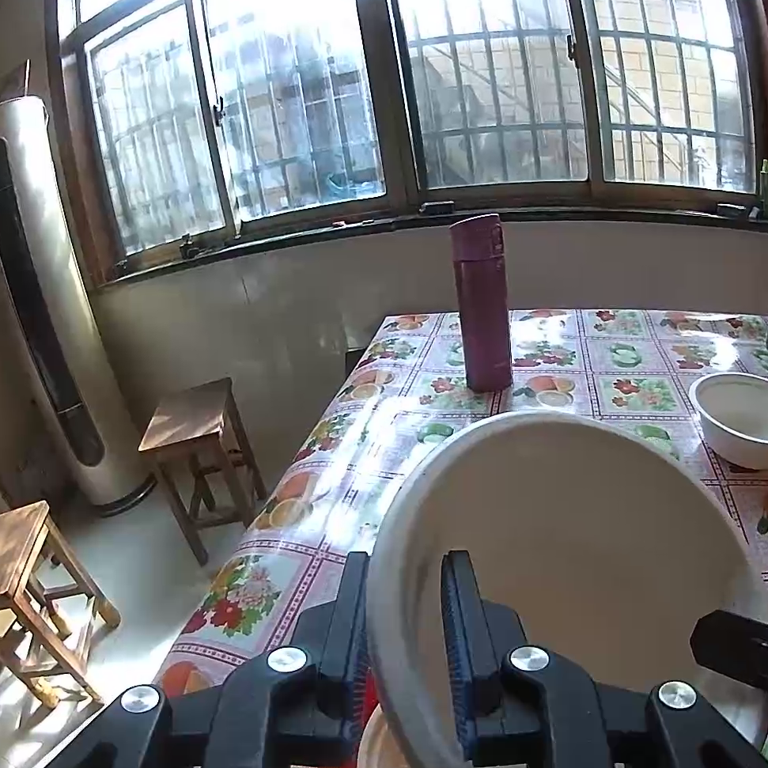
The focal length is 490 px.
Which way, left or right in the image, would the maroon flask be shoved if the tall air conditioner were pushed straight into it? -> Right.
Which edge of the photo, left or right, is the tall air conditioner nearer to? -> Left.
